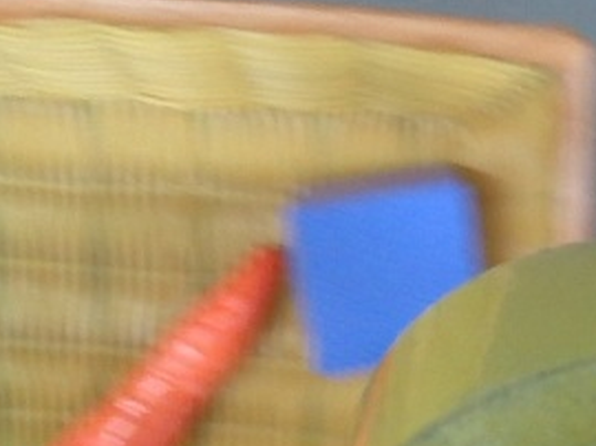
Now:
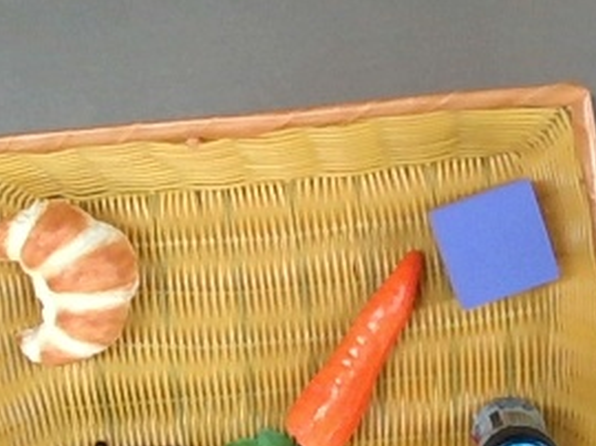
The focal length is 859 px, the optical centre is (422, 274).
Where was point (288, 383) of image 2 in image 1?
[62, 406]
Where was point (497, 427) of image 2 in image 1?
out of view
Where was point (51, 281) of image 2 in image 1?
out of view
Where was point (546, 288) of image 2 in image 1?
hidden
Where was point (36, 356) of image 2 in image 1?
out of view
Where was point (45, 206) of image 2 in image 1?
out of view
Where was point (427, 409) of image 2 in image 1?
out of view
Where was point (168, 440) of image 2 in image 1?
out of view
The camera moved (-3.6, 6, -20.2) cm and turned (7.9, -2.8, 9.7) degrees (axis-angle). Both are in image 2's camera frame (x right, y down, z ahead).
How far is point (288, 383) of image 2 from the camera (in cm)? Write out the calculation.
In image 1: (62, 406)
Lens distortion: small
With the camera's turn undone = (62, 406) rotated by (-7.9, 2.8, -9.7) degrees = (136, 584)
Shift in y = 584 - 383 = 201 px
Pixels from centre = 584 - 274 = 310 px
Depth = (focal length × move down - pixels from centre × move ahead) / shift = (859 × 6 - 310 × (-20.2)) / 201 = (5154 - (-6262)) / 201 = 11416 / 201 = 56.8 cm
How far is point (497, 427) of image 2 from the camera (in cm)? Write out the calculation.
In image 1: out of view, so can't triangulate
Estimated depth ≈ 51.2 cm
